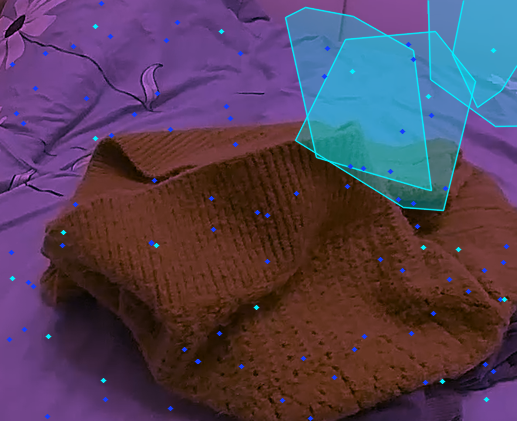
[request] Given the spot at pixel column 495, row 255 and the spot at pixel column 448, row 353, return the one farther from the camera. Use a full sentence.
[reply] Comparing the spot at pixel column 495, row 255 with the spot at pixel column 448, row 353, the object at greater depth is the spot at pixel column 495, row 255.
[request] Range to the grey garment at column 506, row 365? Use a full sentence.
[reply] The estimated depth of the grey garment at column 506, row 365 from the camera is 26.3 cm.
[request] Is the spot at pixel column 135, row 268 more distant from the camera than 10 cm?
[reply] yes
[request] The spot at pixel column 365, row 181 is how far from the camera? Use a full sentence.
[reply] The distance from the camera to the spot at pixel column 365, row 181 is 26.3 cm.
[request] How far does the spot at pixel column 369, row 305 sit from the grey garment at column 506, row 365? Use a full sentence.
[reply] The estimated distance from the spot at pixel column 369, row 305 to the grey garment at column 506, row 365 is 10.2 cm.
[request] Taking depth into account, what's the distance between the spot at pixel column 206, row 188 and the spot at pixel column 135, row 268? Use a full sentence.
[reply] The distance separating the spot at pixel column 206, row 188 and the spot at pixel column 135, row 268 is roughly 5.5 cm.
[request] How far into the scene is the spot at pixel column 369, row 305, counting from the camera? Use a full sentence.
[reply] From where the picture was taken, the spot at pixel column 369, row 305 is about 26.9 cm away.
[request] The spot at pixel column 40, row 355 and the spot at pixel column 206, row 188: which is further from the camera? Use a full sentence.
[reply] Checking the spot at pixel column 40, row 355 against the spot at pixel column 206, row 188, the farther from the camera turns out to be the spot at pixel column 40, row 355.
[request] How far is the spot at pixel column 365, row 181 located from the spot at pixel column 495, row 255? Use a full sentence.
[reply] As the crow flies, the spot at pixel column 365, row 181 to the spot at pixel column 495, row 255 is 11.8 cm.
